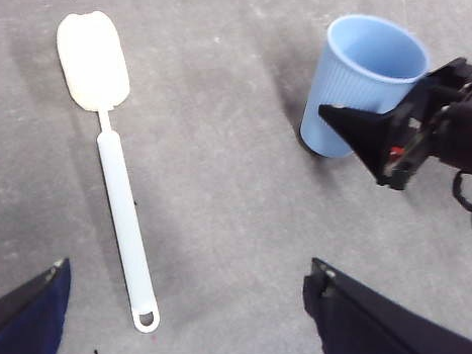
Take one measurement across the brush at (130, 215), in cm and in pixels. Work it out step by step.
Physical size ≈ 27.1 cm
Endpoints: (81, 15), (158, 325)
Apparent size = √((158 - 81)² + (325 - 15)²) = 319 px
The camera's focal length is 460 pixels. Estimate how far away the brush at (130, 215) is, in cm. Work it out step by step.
Distance = focal length · physical size / apparent size = 460 · 27.1 / 319 = 39.1 cm
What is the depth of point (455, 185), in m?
0.47
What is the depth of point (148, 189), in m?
0.40
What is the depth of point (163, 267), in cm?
37.2
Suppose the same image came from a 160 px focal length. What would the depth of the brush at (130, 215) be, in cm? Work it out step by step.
Distance = focal length · physical size / apparent size = 160 · 27.1 / 319 = 13.6 cm
